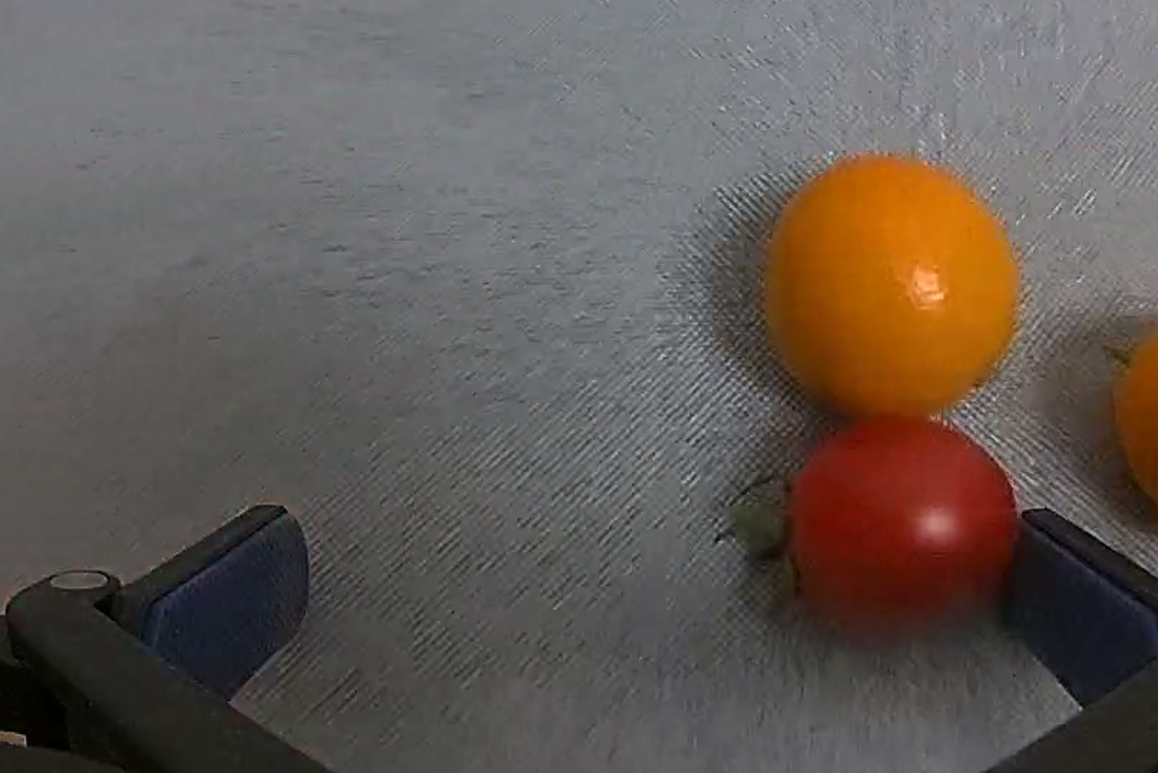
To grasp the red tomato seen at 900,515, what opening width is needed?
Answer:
0.031 meters
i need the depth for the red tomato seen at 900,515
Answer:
0.132 meters
